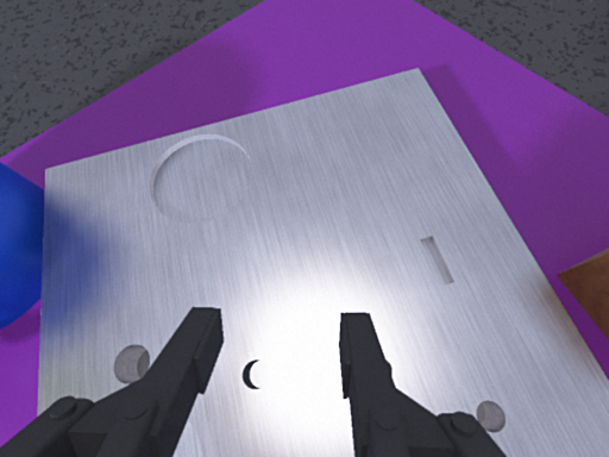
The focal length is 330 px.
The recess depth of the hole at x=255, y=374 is 0.6 inches.
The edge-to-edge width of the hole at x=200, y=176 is 2.0 inches.
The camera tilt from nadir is 23 deg.
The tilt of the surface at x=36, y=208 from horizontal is 90 deg.
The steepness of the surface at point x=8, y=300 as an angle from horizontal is 90 deg.
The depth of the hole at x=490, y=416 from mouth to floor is 0.6 inches.
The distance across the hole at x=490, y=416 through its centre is 0.4 inches.
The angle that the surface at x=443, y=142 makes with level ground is 0 deg.
